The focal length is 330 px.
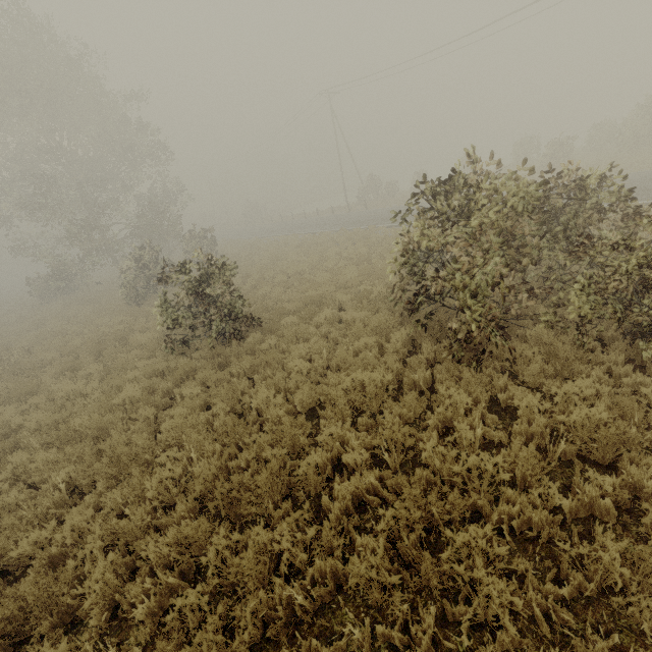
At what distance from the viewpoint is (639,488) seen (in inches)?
142

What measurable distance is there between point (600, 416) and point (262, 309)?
962 cm

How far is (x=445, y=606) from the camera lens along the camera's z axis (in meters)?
3.11

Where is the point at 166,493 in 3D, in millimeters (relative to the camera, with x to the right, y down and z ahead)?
(-2539, 2669, 5191)

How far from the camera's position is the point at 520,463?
13.0ft

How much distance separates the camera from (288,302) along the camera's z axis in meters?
12.8

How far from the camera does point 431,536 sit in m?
3.77

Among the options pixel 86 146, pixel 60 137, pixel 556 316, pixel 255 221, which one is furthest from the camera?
pixel 255 221

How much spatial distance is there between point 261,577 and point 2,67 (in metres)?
29.8

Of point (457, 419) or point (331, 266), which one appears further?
point (331, 266)

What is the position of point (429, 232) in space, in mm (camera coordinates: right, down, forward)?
(1943, -1751, 6125)

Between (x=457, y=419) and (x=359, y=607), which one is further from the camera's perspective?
(x=457, y=419)

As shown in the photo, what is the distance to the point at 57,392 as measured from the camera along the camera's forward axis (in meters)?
9.74

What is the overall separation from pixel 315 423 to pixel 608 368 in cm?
514

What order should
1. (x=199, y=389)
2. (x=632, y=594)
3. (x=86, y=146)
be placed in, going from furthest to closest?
(x=86, y=146) → (x=199, y=389) → (x=632, y=594)

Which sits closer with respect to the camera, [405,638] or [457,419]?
[405,638]

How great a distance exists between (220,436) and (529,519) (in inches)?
187

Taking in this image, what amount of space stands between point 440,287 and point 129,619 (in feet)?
21.3

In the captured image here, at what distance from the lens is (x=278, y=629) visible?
327 centimetres

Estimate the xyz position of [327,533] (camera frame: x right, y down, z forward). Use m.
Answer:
(0.02, 2.47, 3.88)

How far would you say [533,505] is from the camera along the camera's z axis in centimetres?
381

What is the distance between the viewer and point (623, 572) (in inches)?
108
